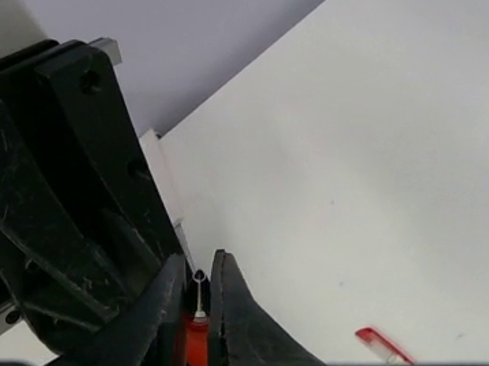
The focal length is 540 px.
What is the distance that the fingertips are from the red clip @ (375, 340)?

306 millimeters from the fingertips.

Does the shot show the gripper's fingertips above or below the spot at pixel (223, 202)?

The gripper's fingertips appear below the spot at pixel (223, 202) in the shot.

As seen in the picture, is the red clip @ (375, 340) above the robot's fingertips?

No.

